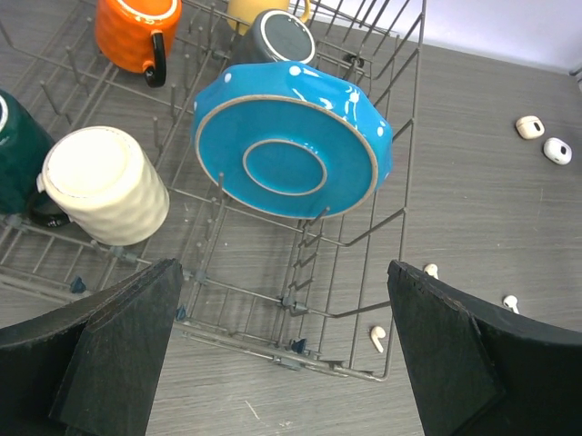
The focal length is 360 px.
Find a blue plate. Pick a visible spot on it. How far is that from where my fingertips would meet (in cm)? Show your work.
Where the fingertips would meet: at (283, 263), depth: about 14.9 cm
Blue plate: at (297, 141), depth: about 29.9 cm
Ahead = object depth - fingertip depth = 29.9 - 14.9 = 15.0 cm
Right of the fingertips: about 0.8 cm
Down from the fingertips: about -8.4 cm
Distance = sqrt(ahead^2 + right^2 + down^2) = sqrt(15.0^2 + 0.8^2 + (-8.4)^2) = 17.2 cm
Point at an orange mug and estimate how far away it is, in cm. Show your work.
Position in the image: (134, 29)
Edge pixels: (97, 43), (171, 43)
Size in pixels = 171 - 97 = 74 px
Actual size: about 8.6 cm
Depth = focal length * actual size / size in pixels = 360 * 8.6 / 74 = 41.8 cm
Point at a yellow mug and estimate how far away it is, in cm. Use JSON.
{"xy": [241, 13], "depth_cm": 46.9}
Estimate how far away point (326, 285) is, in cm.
45.4
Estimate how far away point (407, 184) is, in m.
0.34
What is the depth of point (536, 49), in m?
0.78
